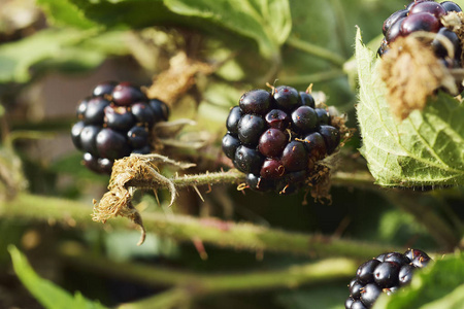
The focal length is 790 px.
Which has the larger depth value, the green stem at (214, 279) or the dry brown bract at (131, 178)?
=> the green stem
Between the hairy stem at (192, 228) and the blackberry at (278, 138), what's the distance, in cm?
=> 5.0 cm
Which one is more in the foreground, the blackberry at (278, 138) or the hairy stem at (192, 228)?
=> the blackberry
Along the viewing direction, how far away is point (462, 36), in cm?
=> 12.4 cm
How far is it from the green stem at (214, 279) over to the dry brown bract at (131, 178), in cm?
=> 6.6 cm
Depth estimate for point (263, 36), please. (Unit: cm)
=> 17.3 cm
